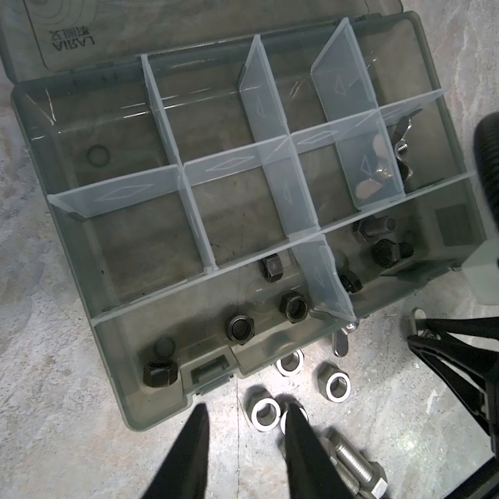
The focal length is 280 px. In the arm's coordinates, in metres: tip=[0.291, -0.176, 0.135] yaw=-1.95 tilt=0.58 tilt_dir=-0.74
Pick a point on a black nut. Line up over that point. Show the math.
Black nut: at (159, 376)
Where the gripper would land: (206, 339)
Error right in the picture ≈ -0.033 m
Error up in the picture ≈ -0.017 m
Picture right, in the arm's axes = (cos(yaw), sin(yaw)) = (cos(-1.95), sin(-1.95)) = (-0.370, -0.929)
Picture up, in the arm's axes = (-sin(yaw), cos(yaw)) = (0.929, -0.370)
Move = error right × picture right + error up × picture up = -0.033 × (-0.370, -0.929) + (-0.017) × (0.929, -0.370) = (-0.004, 0.037) m
New position = tip + move = (0.291, -0.176) + (-0.004, 0.037) = (0.287, -0.139) m
Length of the move = √((-0.004)² + 0.037²) = 0.037 m
Lined up before the move (within 0.02 m)? 0.037 ≥ 0.02, so no
